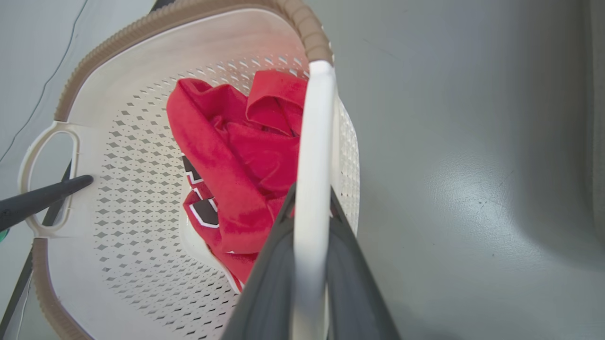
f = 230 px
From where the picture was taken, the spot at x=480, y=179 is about 0.20 m away.
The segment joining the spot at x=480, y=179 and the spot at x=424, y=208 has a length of 0.05 m.
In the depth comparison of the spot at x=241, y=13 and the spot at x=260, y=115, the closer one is the spot at x=241, y=13.
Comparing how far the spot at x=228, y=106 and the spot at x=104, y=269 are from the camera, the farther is the spot at x=104, y=269.
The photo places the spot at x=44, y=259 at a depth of 0.20 m.
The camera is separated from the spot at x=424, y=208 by 0.21 m.
